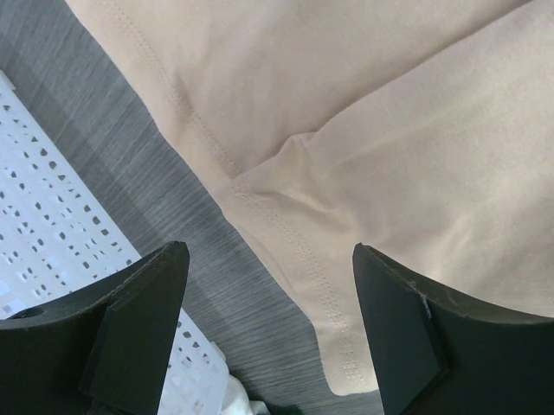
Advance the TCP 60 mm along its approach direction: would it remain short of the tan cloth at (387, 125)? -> nope
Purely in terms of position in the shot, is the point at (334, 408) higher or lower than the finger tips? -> In the shot, the point at (334, 408) appears lower than the finger tips.
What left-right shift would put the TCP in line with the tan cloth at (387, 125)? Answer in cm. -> Approximately 5.2 cm to the right.
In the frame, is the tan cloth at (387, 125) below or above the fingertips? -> The tan cloth at (387, 125) appears above the fingertips in the frame.
